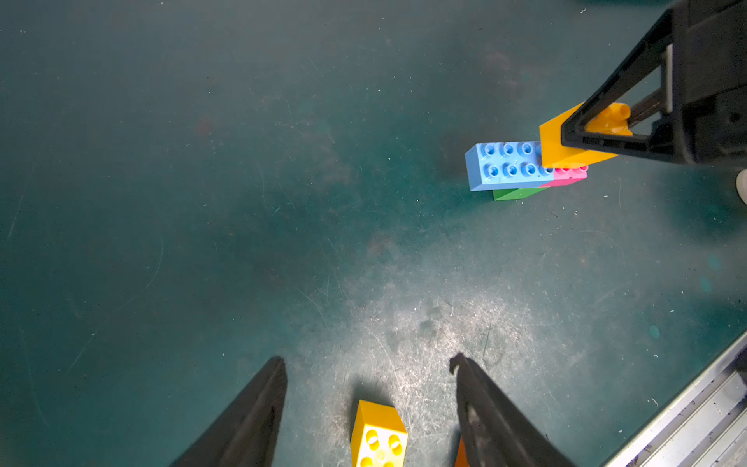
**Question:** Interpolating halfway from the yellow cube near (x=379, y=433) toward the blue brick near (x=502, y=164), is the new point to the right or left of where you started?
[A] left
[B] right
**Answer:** B

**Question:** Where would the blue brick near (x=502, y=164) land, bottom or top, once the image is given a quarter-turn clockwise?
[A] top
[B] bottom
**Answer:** B

